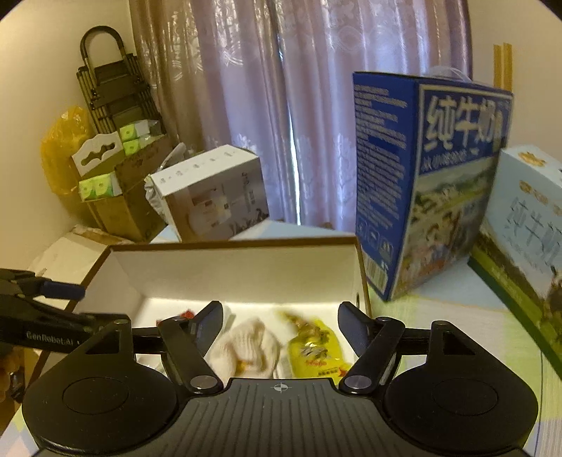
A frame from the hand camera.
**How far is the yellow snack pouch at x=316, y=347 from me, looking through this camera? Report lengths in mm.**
I'd say 261 millimeters.

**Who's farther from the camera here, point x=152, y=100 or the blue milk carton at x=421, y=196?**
Farther: point x=152, y=100

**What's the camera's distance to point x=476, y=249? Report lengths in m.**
Looks like 0.326 meters.

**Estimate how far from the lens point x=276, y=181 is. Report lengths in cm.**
It's 147.1 centimeters away.

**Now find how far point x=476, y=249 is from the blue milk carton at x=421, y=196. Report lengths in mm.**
Approximately 194 millimeters.

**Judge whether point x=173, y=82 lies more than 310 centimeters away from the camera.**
Nope

